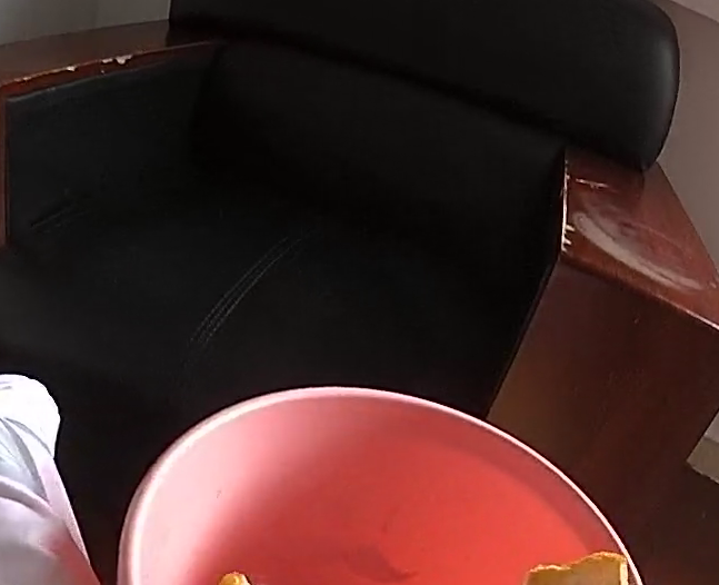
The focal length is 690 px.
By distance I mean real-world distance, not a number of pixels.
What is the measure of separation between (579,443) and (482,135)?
1.739 ft

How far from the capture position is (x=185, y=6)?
105.5cm

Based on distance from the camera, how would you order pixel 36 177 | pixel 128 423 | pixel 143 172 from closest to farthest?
pixel 128 423
pixel 36 177
pixel 143 172

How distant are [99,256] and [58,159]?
0.14 meters

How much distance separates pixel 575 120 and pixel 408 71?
9.94 inches

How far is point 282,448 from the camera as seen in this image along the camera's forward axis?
32.7 cm

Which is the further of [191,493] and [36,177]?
[36,177]

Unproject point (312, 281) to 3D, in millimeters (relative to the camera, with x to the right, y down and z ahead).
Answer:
(-51, -12, 758)

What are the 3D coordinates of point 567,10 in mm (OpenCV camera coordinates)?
(322, -431, 942)

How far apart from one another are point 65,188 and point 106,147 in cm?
8.9

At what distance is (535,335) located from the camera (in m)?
0.54

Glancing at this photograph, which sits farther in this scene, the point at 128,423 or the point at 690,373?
the point at 128,423

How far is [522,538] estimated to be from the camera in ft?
1.09

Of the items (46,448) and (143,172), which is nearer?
(46,448)

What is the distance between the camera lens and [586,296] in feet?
1.68

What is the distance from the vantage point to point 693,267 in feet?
2.00

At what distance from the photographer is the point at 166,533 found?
10.31 inches

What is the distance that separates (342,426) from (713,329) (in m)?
0.33

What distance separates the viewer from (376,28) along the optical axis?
1000 millimetres

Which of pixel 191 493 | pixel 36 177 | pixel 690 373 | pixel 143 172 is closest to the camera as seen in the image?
pixel 191 493

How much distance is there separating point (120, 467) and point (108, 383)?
4.24 inches

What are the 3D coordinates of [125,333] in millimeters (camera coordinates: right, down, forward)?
(-224, 36, 631)

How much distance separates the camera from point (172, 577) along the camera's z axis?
0.910ft
